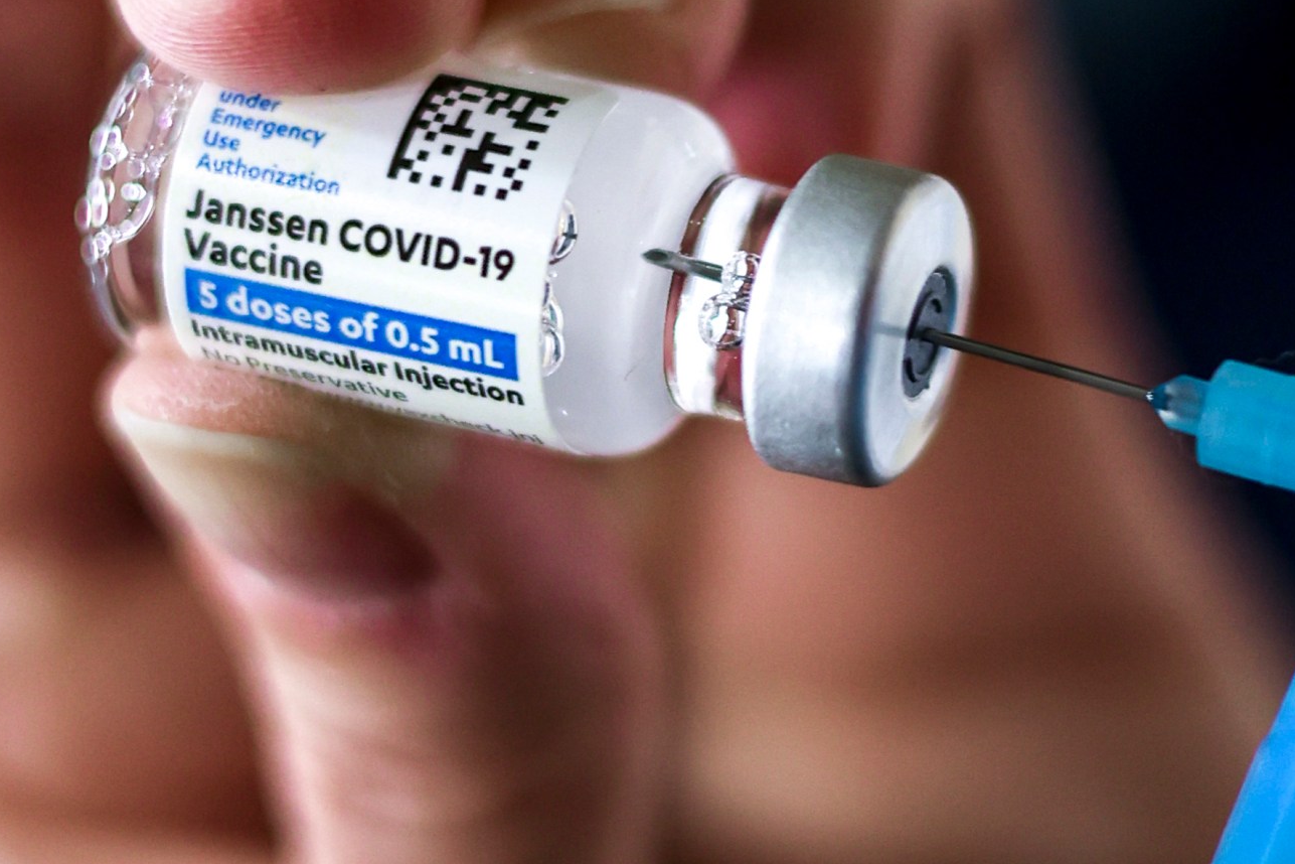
The aluminum cap located at 855,320 — depth? A rough figure will do. Reply in plain English.
=> From the lens, the aluminum cap located at 855,320 is about 7 centimeters away.
Quick sanity check: the white vial label located at 384,240 more than 10 centimeters out from the camera? Reply YES or NO.
=> NO.
How far does the camera sit from the needle located at 941,338? A rough figure will do. Reply in plain English.
=> The picture puts the needle located at 941,338 at a depth of 8 centimeters.
Distance of the spot at 804,289 relative to the white vial label located at 384,240? A rough figure will do. Reply in plain English.
=> The white vial label located at 384,240 and the spot at 804,289 sit about 2 centimeters from each other.
Check: the vaccine vial located at 533,261 nearer than 20 centimeters to camera? Reply YES or NO.
=> YES.
Find the distance between the spot at 804,289 and the camera. A rough figure will do. Reply in plain English.
=> The spot at 804,289 sits 8 centimeters from the camera.
So how far away from us is the spot at 240,416 in this picture? A rough figure will do. Reply in plain English.
=> The spot at 240,416 appears at a camera distance of 9 centimeters.
At what distance from the camera does the spot at 383,51 appear? A rough figure will do. Reply in plain English.
=> The depth at the spot at 383,51 is 8 centimeters.
